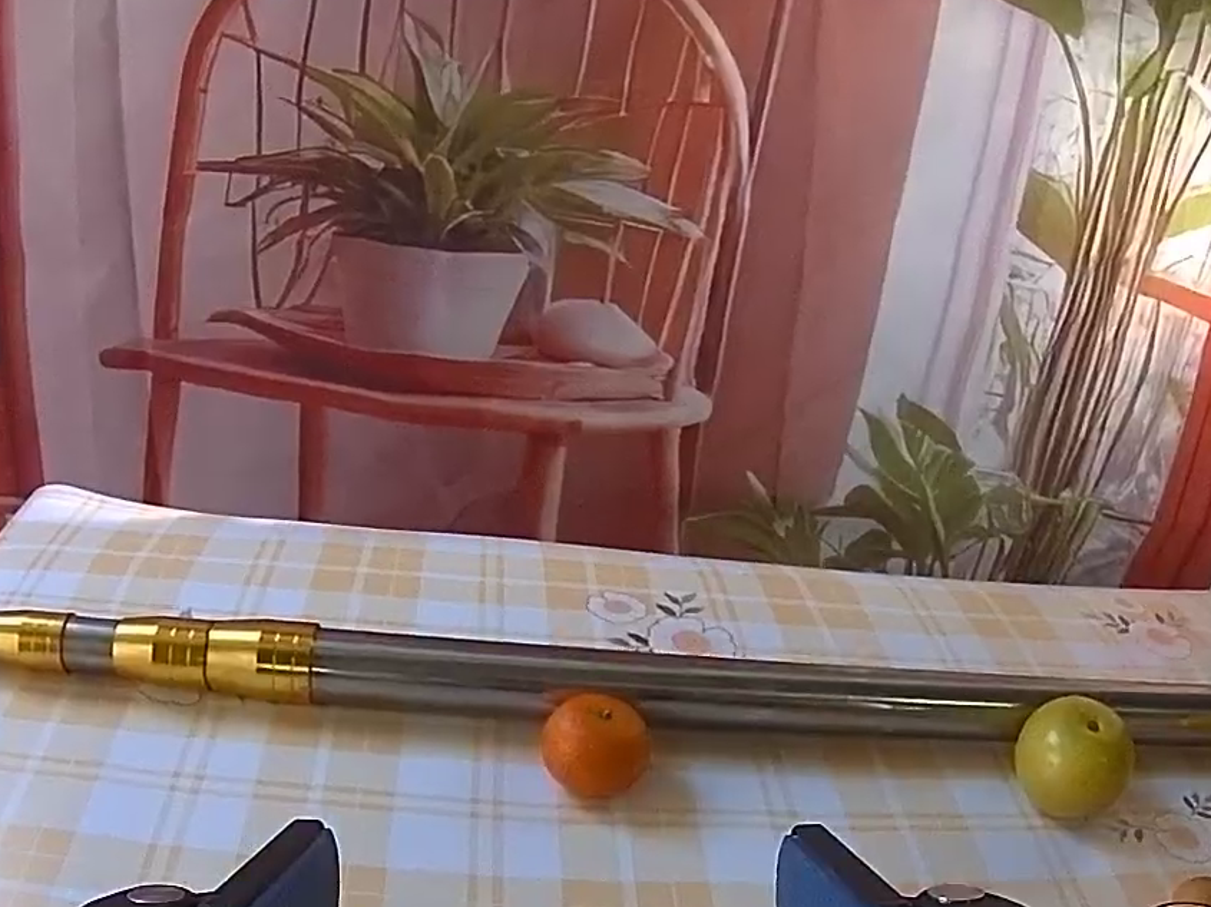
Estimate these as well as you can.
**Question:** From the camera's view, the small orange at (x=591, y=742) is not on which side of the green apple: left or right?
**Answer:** right

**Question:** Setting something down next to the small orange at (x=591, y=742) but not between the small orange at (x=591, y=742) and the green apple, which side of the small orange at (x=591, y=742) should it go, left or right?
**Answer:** left

